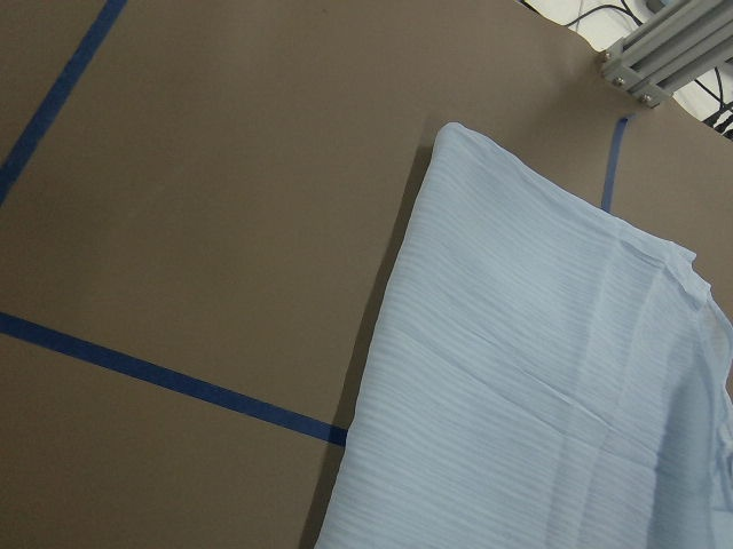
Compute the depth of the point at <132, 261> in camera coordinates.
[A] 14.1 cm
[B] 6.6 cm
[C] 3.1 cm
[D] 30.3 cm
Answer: D
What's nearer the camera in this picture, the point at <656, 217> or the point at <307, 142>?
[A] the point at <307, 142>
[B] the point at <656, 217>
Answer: A
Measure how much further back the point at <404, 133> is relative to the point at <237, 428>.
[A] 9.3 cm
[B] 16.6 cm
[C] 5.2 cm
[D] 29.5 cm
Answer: A
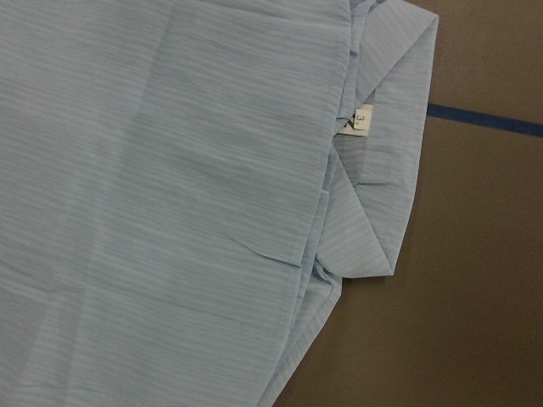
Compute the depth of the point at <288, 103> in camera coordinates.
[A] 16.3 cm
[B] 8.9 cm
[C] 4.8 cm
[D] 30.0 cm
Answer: D
